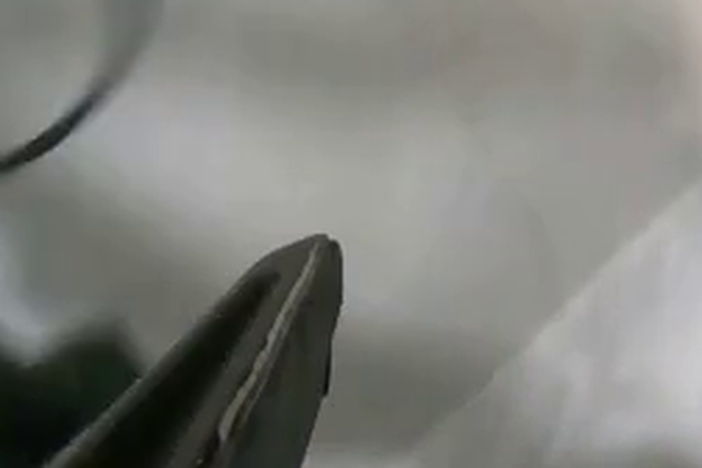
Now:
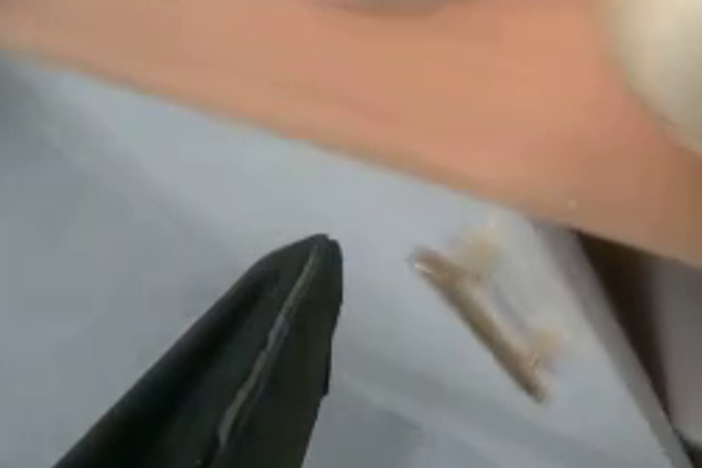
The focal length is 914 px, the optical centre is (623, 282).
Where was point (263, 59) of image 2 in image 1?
out of view
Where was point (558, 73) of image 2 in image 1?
out of view
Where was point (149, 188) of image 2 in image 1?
out of view
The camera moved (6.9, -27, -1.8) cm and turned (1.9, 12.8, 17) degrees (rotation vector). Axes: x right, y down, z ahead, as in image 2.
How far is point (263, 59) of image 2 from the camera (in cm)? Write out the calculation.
Match in image 1: out of view, so can't triangulate
Estimated depth ~ 38.4 cm
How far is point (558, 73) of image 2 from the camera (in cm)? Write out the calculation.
Match in image 1: out of view, so can't triangulate
Estimated depth ~ 34.2 cm
